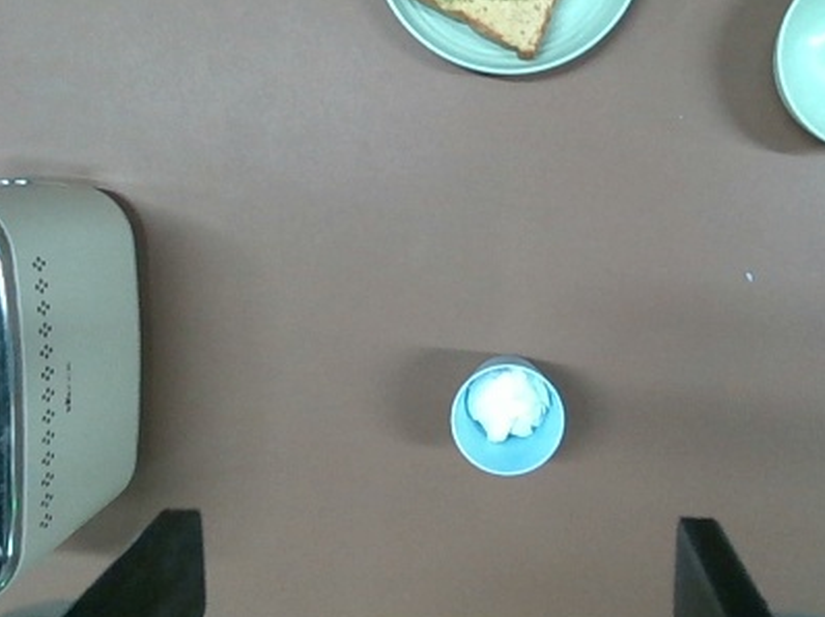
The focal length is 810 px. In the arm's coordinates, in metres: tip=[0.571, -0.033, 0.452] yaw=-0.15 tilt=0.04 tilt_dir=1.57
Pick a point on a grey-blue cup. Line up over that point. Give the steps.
Grey-blue cup: at (508, 421)
Where the gripper would land: (483, 308)
Offset right in the image ≈ 0.018 m
Offset up in the image ≈ -0.079 m
Image right, in the arm's axes = (cos(yaw), sin(yaw)) = (cos(-0.15), sin(-0.15)) = (0.989, -0.149)
Image up, in the arm's axes = (-sin(yaw), cos(yaw)) = (0.149, 0.989)
Move = offset right · image right + offset up · image up = 0.018 · (0.989, -0.149) + (-0.079) · (0.149, 0.989) = (0.006, -0.081) m
Target = tip + move = (0.571, -0.033) + (0.006, -0.081) = (0.577, -0.114) m
Length of the move = √(0.006² + (-0.081)²) = 0.081 m
Lined up before moving (within 0.02 m)? 0.081 ≥ 0.02, so no
